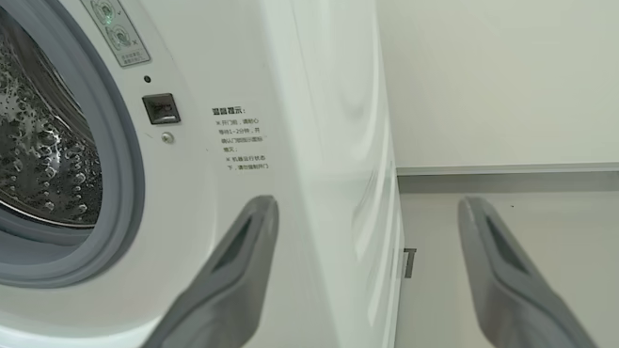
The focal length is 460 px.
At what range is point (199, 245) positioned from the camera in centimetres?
36.8

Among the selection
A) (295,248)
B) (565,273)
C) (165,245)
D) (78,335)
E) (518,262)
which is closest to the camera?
(518,262)

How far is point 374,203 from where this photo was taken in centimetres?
56.3

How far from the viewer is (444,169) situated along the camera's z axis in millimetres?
955

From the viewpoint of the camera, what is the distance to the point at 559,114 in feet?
2.758

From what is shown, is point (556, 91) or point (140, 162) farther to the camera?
point (556, 91)

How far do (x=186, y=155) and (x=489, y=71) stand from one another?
26.44 inches

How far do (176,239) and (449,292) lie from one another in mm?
527

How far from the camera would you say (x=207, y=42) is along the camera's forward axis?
0.281m

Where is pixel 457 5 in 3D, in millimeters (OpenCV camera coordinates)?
(253, -292, 797)

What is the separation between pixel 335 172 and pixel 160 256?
0.163m

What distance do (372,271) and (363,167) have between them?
11.8cm

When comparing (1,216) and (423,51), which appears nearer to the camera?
(1,216)

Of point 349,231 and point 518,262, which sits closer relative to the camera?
point 518,262

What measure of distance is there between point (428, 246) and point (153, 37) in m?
0.688

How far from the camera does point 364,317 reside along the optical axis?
47.0 cm

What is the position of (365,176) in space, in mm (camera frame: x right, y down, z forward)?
(60, 1, 512)

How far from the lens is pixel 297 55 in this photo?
0.313 meters

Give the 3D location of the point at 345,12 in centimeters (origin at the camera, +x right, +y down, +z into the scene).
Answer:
(3.4, -15.7, 45.9)

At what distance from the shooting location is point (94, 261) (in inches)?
16.23

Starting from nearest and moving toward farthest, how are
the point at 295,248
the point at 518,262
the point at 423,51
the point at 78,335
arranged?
1. the point at 518,262
2. the point at 295,248
3. the point at 78,335
4. the point at 423,51

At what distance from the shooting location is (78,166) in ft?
2.377

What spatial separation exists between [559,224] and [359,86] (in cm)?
58.2
